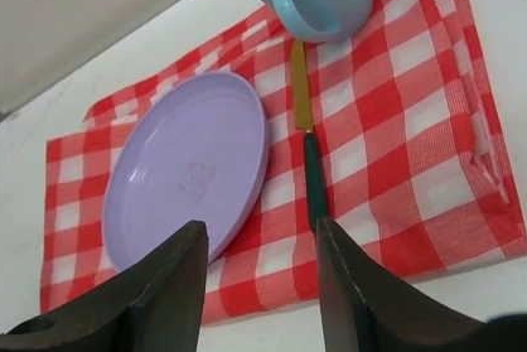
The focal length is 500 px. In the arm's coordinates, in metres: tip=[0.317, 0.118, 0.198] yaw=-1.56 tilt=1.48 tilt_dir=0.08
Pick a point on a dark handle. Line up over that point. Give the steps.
Dark handle: at (310, 157)
Where the gripper would land: (468, 342)
Offset right in the image: about -0.077 m
Offset up in the image: about 0.138 m
Image right, in the arm's axes = (cos(yaw), sin(yaw)) = (cos(-1.56), sin(-1.56)) = (0.011, -1.000)
Image up, in the arm's axes = (-sin(yaw), cos(yaw)) = (1.000, 0.011)
Move = offset right * image right + offset up * image up = -0.077 * (0.011, -1.000) + 0.138 * (1.000, 0.011) = (0.137, 0.079) m
New position = tip + move = (0.317, 0.118) + (0.137, 0.079) = (0.454, 0.197) m
Length of the move = sqrt(0.137^2 + 0.079^2) = 0.158 m
Lined up to begin with (within 0.02 m)? 0.158 >= 0.02, so no
